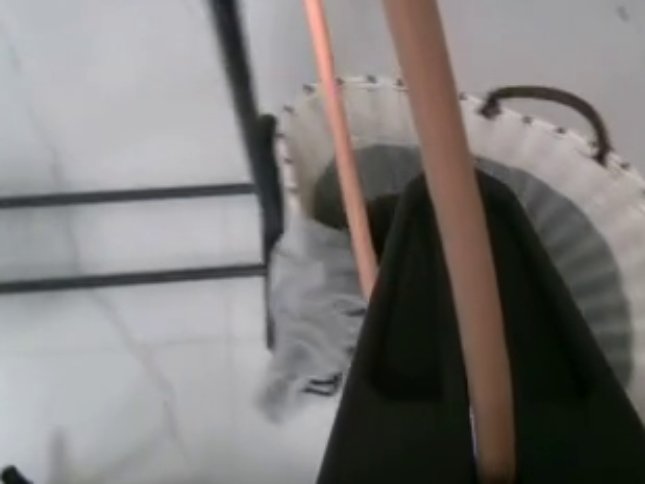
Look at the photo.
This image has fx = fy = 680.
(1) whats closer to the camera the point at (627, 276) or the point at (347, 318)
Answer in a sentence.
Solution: Measured from the camera, the closer of the point at (627, 276) and the point at (347, 318) is the point at (347, 318).
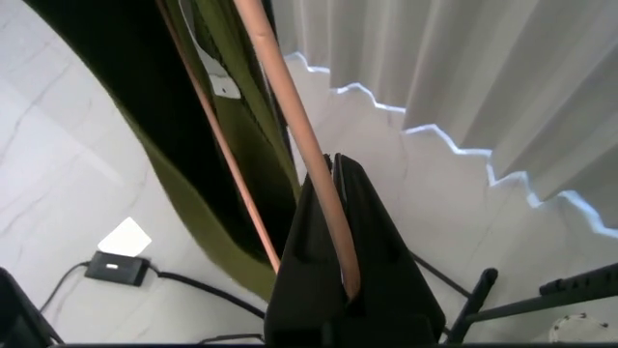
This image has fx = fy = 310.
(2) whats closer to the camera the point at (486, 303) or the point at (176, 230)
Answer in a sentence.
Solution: Measured from the camera, the closer of the point at (486, 303) and the point at (176, 230) is the point at (486, 303).
